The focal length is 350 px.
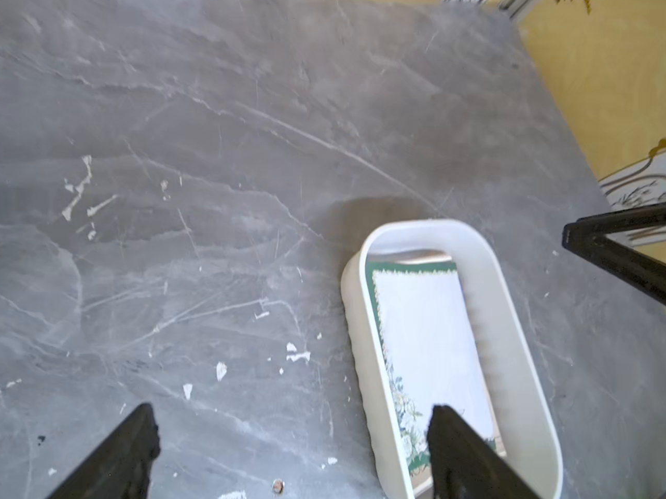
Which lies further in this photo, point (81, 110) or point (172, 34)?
point (172, 34)

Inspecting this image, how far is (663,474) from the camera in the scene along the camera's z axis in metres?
0.489

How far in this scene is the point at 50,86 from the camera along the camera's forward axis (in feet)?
0.935

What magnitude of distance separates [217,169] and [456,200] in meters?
0.308

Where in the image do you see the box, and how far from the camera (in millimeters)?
[509, 313], 383 millimeters

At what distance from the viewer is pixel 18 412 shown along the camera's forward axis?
0.222 meters

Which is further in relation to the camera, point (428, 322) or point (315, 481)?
point (428, 322)

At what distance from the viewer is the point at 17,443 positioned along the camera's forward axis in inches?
8.59

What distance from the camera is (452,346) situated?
40.5 centimetres

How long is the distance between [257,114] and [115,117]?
14.5 cm

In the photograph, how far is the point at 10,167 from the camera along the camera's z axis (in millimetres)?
255

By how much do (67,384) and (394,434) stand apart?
0.819ft

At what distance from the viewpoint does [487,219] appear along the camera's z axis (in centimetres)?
48.9

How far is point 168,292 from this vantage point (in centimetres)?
28.5

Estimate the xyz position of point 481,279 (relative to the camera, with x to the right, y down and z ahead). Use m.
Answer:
(0.158, 0.028, 0.407)

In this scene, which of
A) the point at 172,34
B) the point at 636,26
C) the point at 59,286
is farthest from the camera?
the point at 636,26

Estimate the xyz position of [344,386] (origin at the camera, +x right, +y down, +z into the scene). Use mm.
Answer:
(9, 119, 337)

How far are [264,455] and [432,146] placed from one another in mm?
397
